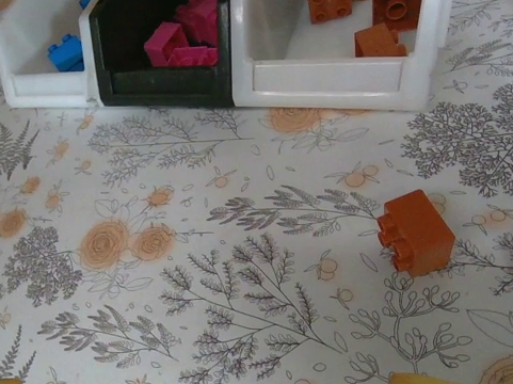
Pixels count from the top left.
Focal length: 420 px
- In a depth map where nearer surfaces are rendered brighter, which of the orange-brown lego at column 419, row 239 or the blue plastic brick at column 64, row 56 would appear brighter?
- The orange-brown lego.
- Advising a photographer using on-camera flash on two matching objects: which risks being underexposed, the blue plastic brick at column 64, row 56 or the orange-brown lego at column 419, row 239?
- The blue plastic brick.
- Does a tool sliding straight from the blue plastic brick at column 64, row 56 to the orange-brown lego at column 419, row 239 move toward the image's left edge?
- No.
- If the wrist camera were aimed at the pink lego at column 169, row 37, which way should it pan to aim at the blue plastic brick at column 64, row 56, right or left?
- Left.
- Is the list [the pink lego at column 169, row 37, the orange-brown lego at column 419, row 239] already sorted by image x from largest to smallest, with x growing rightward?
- No.
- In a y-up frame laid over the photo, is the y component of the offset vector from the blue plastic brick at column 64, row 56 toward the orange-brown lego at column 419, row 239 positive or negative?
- Negative.
